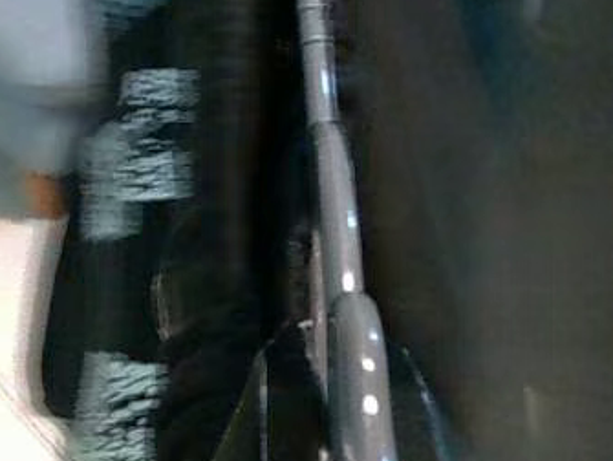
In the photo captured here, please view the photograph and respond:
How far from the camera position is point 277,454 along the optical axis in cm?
7.7

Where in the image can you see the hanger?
(319,152)

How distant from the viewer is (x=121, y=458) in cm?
14.2

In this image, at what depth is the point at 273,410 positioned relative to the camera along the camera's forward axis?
0.08 meters

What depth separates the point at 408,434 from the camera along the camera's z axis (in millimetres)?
74
